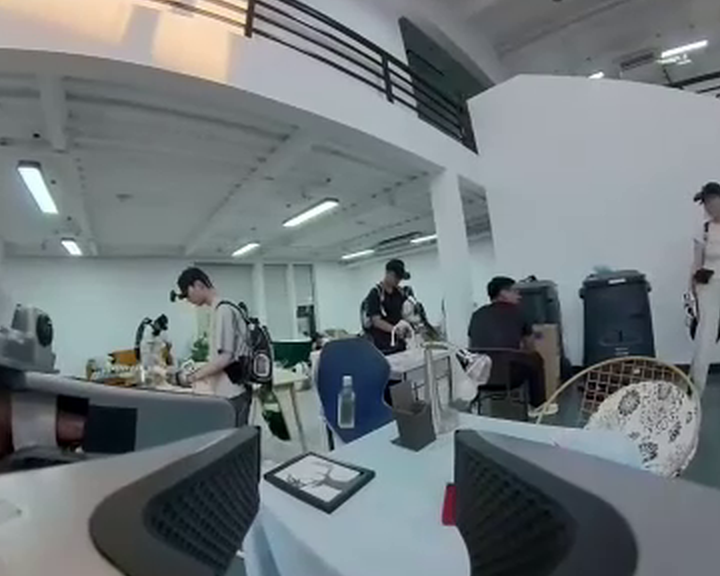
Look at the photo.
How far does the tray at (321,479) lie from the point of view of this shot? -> 572 mm, roughly.
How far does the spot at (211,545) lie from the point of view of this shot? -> 61 mm, roughly.
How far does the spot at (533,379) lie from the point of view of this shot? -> 1872 mm, roughly.
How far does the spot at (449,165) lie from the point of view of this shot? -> 2995 mm, roughly.
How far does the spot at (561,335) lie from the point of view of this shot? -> 2485 mm, roughly.
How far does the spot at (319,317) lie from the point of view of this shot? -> 5486 mm, roughly.
